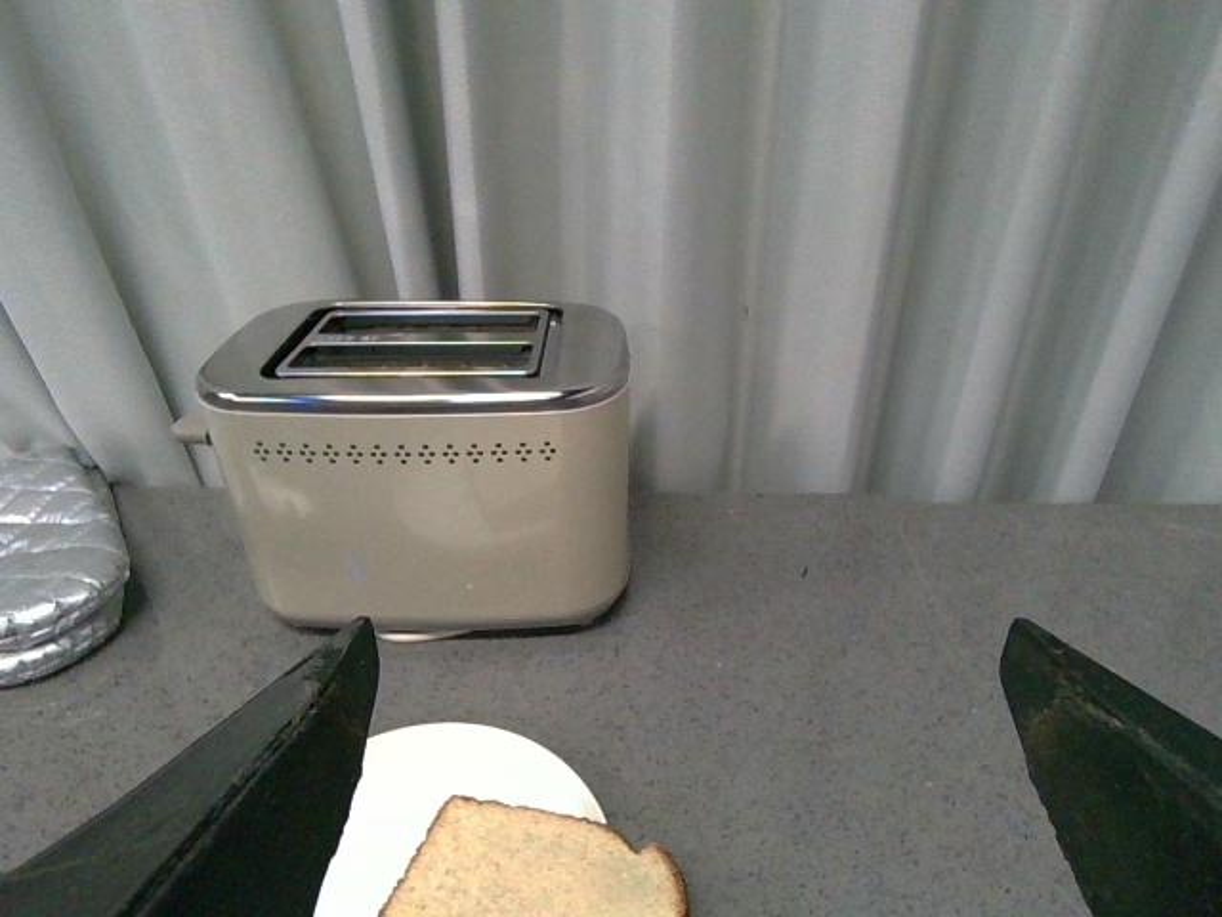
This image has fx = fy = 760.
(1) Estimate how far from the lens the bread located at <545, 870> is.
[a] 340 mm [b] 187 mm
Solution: a
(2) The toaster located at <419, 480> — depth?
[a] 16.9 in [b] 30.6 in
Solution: a
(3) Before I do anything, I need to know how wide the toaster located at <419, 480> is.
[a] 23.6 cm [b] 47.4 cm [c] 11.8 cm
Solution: a
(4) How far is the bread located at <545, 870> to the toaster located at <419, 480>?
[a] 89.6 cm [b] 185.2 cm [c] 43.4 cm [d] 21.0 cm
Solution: d
